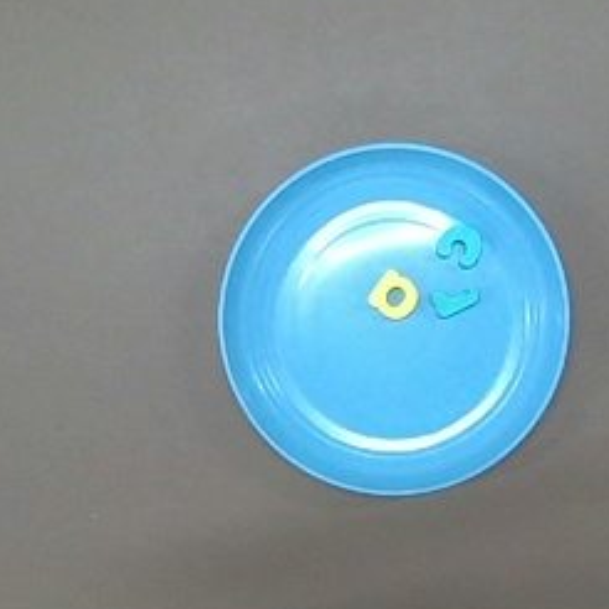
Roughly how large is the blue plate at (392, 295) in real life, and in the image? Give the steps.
True size ≈ 19.6 cm
Opposite edges: (393, 144), (393, 493)
Size in pixels = 493 − 144 = 349 px
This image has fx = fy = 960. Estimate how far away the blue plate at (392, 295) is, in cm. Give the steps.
Distance from the camera = focal length × true size / size in pixels = 960 × 19.6 / 349 = 53.9 cm
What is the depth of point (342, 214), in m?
0.549
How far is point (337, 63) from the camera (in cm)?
54.5
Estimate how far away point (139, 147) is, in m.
0.554
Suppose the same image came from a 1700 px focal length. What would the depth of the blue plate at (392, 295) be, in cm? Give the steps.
Distance from the camera = focal length × true size / size in pixels = 1700 × 19.6 / 349 = 95.5 cm
